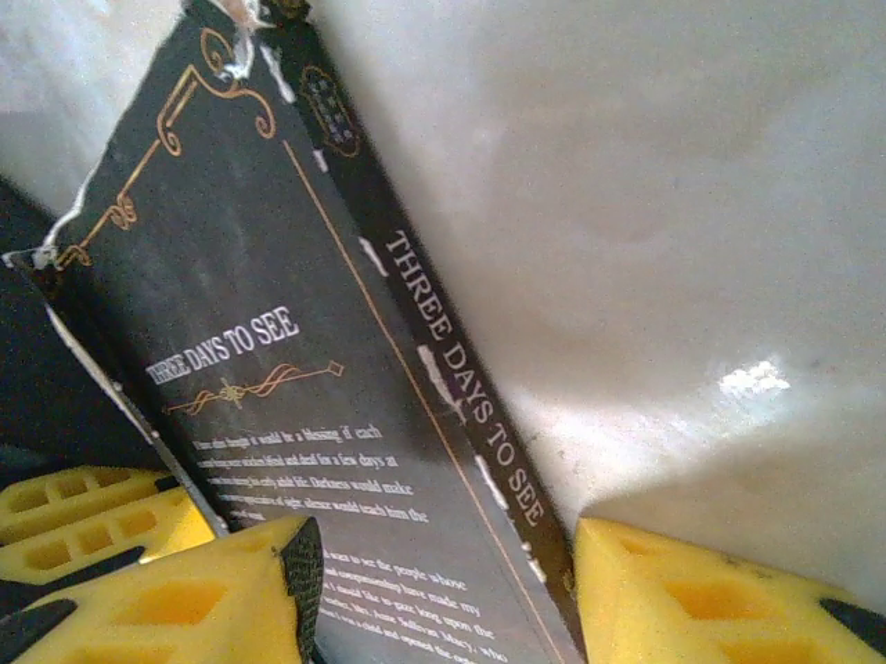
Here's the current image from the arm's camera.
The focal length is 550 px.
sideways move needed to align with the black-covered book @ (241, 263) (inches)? Left 1.5 in
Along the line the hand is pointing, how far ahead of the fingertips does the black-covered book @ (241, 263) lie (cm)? 2.7 cm
